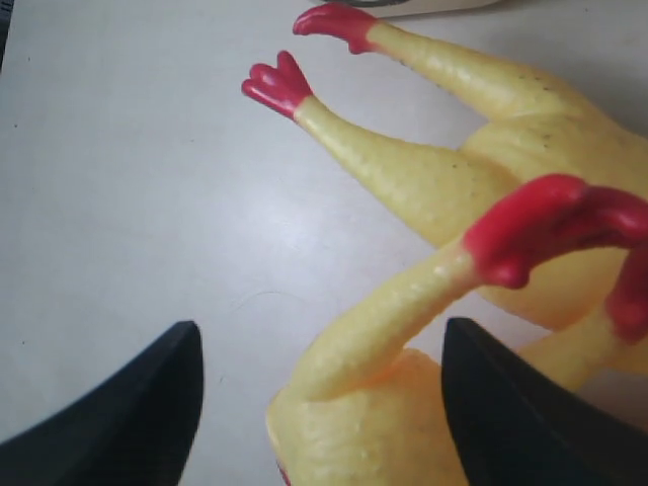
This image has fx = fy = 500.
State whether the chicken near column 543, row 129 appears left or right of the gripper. Right.
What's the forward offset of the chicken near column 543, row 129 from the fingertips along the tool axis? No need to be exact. 3 inches.
